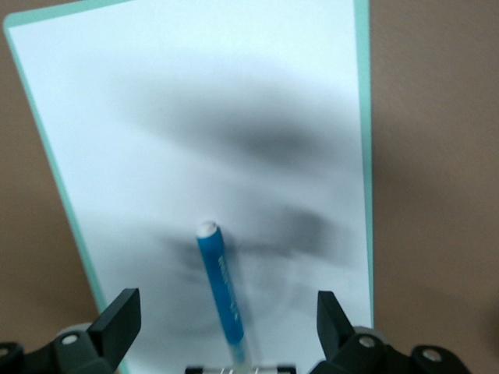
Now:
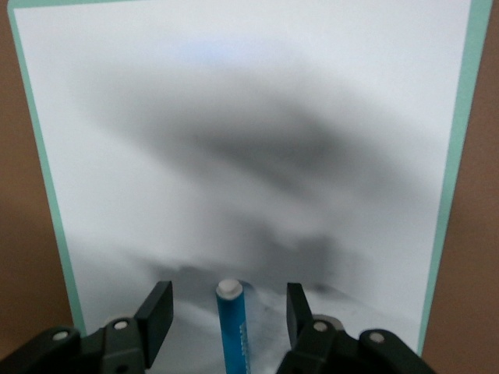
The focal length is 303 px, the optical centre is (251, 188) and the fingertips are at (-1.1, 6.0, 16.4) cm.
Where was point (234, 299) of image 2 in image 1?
[210, 237]
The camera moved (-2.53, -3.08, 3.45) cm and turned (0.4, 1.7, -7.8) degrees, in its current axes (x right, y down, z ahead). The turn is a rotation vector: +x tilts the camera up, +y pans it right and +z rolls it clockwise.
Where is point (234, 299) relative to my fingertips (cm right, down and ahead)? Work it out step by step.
In image 1: (210, 237)
Lens distortion: small
With the camera's turn undone = (210, 237) rotated by (-0.4, -1.7, 7.8) degrees = (194, 233)
Shift in y = 233 − 299 = -66 px
Pixels from centre = 233 − 188 = 45 px
Depth = (focal length × move down − pixels from centre × move ahead) / shift = (303 × (-3.08) − 45 × 3.45) / (-66) = (-933.24 − 155.25) / (-66) = -1088.49 / (-66) = 16.5 cm
Right of the camera = (x − centre x) × depth / focal length = (234 − 251) × 16.5 / 303 = -0.9 cm
Down from the camera = (y − centre y) × depth / focal length = (299 − 188) × 16.5 / 303 = 6.0 cm
Offset = (right, down, depth) − fingertips = (-0.9, 6.0, 16.5) − (-1.1, 6.0, 16.4) = (0.2, 0.0, 0.1) cm
Between the fingers? yes
